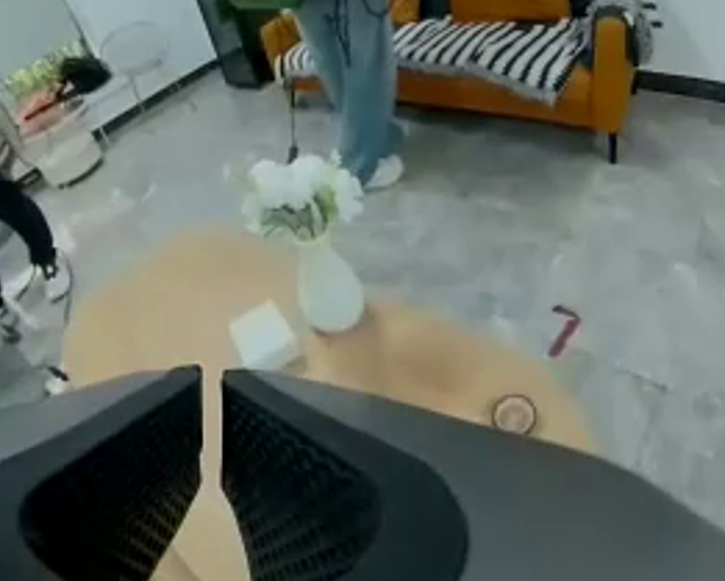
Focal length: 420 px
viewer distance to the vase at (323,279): 63.9 cm.
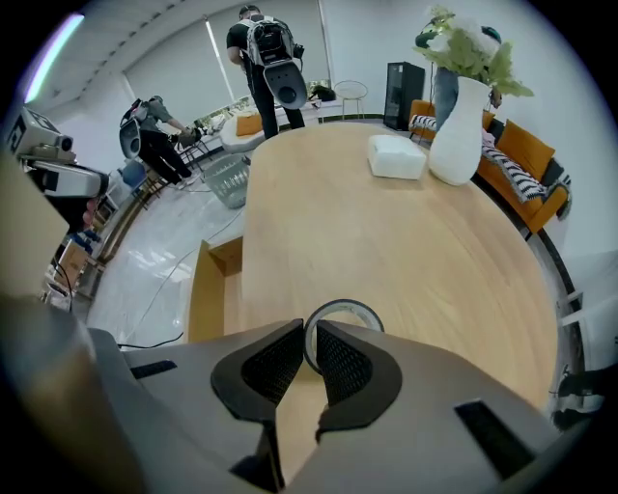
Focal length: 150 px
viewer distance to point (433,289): 12.6 cm.
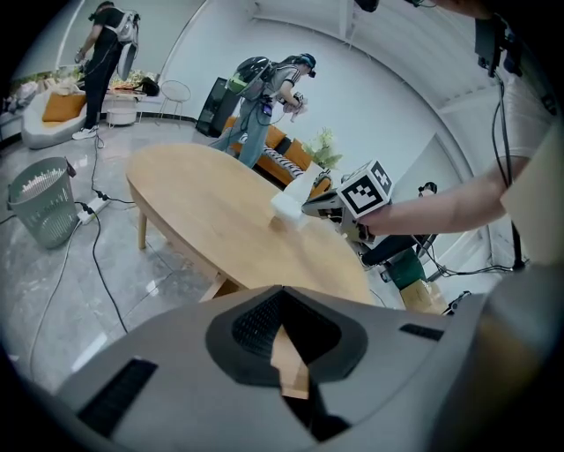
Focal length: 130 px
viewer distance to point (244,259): 26.5 cm.
